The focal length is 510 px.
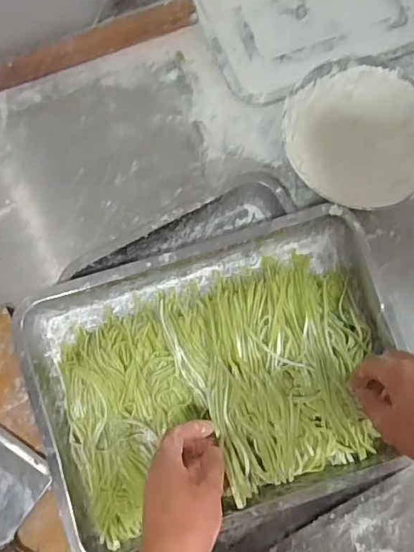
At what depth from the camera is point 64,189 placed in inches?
25.46

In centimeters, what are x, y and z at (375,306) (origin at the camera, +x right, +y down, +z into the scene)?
(18.4, 3.3, 54.8)

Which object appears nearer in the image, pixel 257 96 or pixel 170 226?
pixel 170 226

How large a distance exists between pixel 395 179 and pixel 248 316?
0.248m

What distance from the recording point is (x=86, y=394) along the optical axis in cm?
52.9

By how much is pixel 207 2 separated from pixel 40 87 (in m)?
0.251

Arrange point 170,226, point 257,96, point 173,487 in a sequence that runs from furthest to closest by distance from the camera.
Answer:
point 257,96, point 170,226, point 173,487

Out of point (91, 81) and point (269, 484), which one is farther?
point (91, 81)

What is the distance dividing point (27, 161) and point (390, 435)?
53.2 cm

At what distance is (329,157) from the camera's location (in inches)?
25.00

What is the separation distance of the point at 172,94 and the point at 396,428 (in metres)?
0.495

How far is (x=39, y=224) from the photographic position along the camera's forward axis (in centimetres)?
64.1

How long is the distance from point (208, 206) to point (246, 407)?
0.239 meters

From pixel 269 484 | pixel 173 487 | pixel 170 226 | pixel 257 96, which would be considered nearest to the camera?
pixel 173 487

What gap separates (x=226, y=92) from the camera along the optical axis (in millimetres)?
676

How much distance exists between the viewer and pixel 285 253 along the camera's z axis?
583mm

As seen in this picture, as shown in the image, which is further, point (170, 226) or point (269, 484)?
point (170, 226)

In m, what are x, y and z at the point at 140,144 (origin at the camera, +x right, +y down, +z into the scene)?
(-0.084, -0.168, 0.659)

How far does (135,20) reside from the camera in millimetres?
663

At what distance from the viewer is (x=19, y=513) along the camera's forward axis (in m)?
0.545

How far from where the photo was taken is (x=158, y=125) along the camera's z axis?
66.8cm

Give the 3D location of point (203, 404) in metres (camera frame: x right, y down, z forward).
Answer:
(-0.004, 0.137, 0.538)

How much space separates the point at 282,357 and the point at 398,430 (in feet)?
0.503
